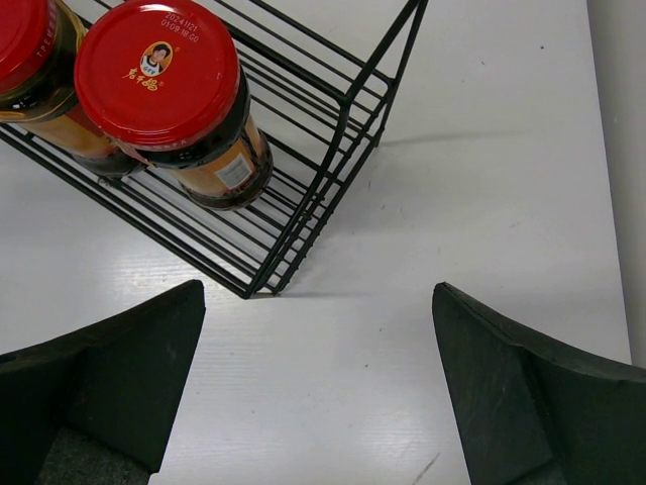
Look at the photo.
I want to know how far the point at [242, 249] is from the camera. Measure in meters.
~0.425 m.
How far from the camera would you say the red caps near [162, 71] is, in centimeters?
~15.8 cm.
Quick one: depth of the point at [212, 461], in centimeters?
~40.1 cm.
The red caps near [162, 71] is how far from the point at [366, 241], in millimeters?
~298 mm.
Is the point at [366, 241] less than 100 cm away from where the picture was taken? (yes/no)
Yes.
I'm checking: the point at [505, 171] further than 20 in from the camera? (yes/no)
No.
